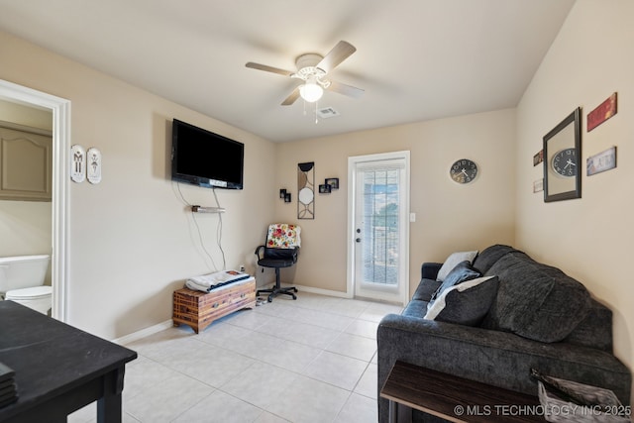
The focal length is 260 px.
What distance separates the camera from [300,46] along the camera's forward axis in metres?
1.93

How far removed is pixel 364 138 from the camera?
3.86 m

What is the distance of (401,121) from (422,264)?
1.89 m

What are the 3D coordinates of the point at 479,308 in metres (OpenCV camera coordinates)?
(0.87, 0.52, 1.39)

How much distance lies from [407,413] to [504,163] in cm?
293

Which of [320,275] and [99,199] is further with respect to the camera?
[320,275]

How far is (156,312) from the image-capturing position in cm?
277

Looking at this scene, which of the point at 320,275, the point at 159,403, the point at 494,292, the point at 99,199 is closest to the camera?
the point at 494,292

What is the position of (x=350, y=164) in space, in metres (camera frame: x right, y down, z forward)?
(0.50, -0.70, 3.91)

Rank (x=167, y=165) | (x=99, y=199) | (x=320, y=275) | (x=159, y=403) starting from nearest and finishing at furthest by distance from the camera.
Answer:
(x=159, y=403)
(x=99, y=199)
(x=167, y=165)
(x=320, y=275)

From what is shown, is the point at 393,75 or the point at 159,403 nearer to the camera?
the point at 159,403

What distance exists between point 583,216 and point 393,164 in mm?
2417

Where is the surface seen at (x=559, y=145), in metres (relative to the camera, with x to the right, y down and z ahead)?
(1.60, -0.44, 1.72)

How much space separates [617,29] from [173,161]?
3.36 meters

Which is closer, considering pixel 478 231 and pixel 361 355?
pixel 361 355

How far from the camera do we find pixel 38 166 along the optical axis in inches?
117

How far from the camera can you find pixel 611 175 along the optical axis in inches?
45.6

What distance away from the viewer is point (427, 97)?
9.08 ft

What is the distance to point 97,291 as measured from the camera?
91.1 inches

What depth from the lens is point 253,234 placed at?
4102 mm

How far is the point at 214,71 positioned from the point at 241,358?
2514mm

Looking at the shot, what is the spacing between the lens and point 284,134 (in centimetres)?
406

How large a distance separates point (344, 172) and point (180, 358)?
298cm
